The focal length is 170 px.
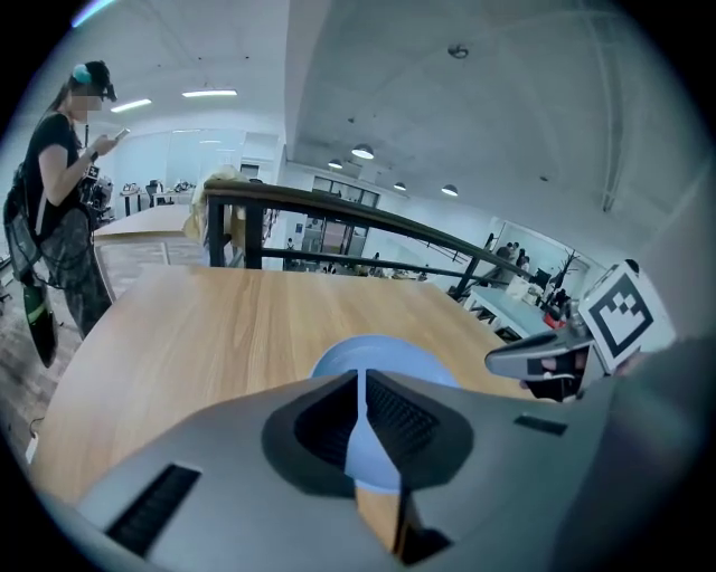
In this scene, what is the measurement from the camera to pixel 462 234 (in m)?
5.070

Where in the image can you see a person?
(62, 190)

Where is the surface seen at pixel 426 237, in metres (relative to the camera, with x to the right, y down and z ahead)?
(0.347, -0.250, 0.797)

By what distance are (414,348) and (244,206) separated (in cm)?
64.6

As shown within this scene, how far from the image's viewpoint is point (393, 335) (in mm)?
405

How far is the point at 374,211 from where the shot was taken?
0.633 m

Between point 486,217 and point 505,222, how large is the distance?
73.6cm

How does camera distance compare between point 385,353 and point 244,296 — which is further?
point 244,296

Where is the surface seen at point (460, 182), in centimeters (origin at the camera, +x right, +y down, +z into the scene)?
(333.0, -340.2, 446.8)

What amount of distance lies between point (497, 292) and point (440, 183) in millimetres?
5612

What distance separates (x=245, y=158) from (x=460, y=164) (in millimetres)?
5891

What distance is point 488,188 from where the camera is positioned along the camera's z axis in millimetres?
3826

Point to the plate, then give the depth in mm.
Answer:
(379,358), 311 mm

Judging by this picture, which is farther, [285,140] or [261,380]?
[285,140]

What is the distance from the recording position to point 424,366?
29.5 cm

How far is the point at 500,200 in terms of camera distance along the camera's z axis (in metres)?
3.763

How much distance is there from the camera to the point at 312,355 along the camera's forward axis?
0.964 feet

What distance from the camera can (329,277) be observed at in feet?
1.896

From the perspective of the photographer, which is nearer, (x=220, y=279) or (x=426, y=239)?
(x=220, y=279)
